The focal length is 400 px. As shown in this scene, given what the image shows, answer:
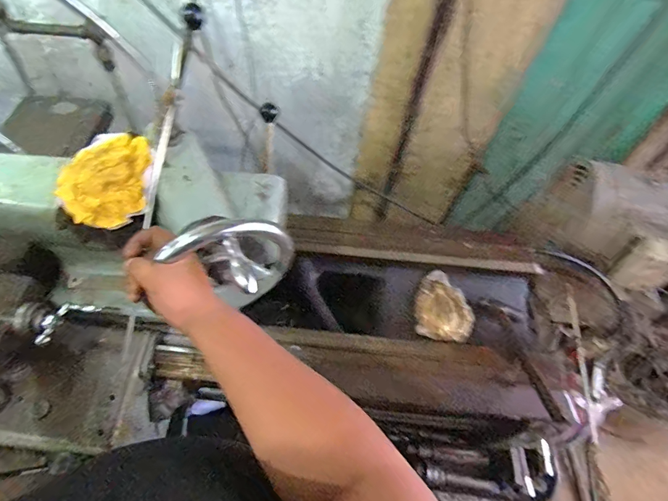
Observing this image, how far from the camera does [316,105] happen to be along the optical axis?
1.192 meters

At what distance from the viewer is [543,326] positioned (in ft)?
3.371

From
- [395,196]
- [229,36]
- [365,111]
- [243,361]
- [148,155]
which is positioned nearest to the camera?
[243,361]

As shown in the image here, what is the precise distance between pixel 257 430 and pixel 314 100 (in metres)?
1.010

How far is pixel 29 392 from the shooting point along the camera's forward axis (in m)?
0.605

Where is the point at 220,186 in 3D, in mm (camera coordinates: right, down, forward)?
(-160, -90, 549)

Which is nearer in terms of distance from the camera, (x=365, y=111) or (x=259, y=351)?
(x=259, y=351)

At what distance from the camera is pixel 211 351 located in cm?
40.5

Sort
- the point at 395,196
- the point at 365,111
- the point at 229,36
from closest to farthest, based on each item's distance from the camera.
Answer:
the point at 229,36 < the point at 365,111 < the point at 395,196

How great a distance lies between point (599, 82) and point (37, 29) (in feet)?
4.008

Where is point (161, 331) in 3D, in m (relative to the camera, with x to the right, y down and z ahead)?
(-0.314, 0.147, 0.703)

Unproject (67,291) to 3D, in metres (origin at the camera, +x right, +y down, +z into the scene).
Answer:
(-0.461, 0.071, 0.652)

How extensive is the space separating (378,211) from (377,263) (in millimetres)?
607

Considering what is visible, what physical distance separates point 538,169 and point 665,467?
1036 millimetres

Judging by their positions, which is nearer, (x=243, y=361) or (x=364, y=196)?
(x=243, y=361)

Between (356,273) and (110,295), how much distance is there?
0.508m

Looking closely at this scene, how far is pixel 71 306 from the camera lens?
1.941ft

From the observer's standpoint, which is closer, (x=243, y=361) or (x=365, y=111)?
(x=243, y=361)

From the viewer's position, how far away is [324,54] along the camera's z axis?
108.5cm

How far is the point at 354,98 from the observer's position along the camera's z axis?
120.0 centimetres

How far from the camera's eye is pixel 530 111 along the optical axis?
46.90 inches

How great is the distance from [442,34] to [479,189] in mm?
544

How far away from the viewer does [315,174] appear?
142.6 cm
